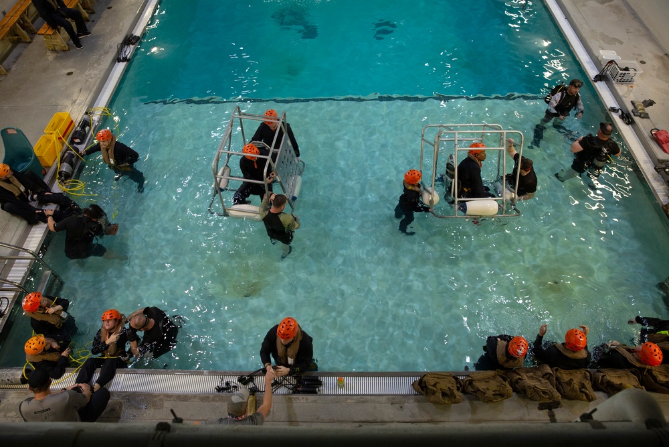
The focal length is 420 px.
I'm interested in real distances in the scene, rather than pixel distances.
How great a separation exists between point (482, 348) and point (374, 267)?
2.18 meters

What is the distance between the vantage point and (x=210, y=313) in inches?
273

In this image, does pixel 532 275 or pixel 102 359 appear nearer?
pixel 102 359

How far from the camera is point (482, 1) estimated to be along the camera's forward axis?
42.5ft

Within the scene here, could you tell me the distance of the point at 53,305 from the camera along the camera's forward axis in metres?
6.32

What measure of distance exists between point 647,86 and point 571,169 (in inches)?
149

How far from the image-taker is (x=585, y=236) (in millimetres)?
7680

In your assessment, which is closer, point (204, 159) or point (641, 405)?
point (641, 405)

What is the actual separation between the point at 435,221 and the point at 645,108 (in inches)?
238

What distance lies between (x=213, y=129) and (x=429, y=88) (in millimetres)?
5450

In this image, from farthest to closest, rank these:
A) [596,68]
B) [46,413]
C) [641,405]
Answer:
[596,68], [46,413], [641,405]

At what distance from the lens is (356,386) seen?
577cm

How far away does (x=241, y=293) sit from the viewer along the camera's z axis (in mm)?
7148

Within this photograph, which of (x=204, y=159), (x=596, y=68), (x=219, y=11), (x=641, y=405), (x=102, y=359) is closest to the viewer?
(x=641, y=405)

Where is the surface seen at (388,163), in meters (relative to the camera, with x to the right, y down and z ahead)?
(1.15, -1.28, 8.88)

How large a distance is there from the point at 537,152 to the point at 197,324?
760cm

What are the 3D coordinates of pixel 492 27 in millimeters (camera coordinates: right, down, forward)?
(4614, -5716, 12133)

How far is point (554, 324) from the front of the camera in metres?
6.66

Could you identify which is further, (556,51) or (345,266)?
(556,51)

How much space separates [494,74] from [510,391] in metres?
8.51

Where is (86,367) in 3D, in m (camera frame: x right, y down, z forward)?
(-3.47, 2.01, 5.82)

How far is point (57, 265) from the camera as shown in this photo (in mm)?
7566

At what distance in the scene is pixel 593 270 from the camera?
725 cm
